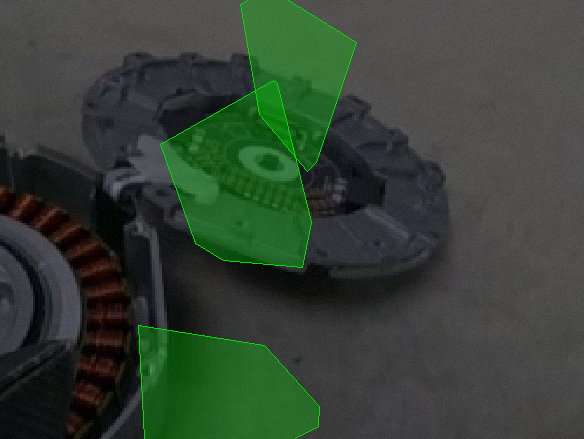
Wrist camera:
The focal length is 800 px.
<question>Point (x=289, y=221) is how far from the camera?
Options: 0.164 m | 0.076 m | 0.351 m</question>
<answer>0.164 m</answer>
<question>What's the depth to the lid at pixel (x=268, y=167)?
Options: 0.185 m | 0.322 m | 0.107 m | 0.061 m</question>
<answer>0.185 m</answer>
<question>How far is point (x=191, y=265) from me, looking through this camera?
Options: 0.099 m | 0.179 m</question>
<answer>0.179 m</answer>
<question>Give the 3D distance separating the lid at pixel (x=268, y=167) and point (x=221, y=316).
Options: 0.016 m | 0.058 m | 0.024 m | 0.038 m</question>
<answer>0.038 m</answer>
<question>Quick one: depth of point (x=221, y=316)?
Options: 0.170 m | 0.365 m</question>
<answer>0.170 m</answer>
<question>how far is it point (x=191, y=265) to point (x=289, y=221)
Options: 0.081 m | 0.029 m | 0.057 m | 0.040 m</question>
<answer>0.029 m</answer>
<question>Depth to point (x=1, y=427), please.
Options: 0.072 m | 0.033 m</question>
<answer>0.072 m</answer>
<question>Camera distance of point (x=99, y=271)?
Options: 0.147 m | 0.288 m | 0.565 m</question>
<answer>0.147 m</answer>
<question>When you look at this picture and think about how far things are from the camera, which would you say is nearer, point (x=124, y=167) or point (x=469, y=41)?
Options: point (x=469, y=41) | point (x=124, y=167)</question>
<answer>point (x=124, y=167)</answer>
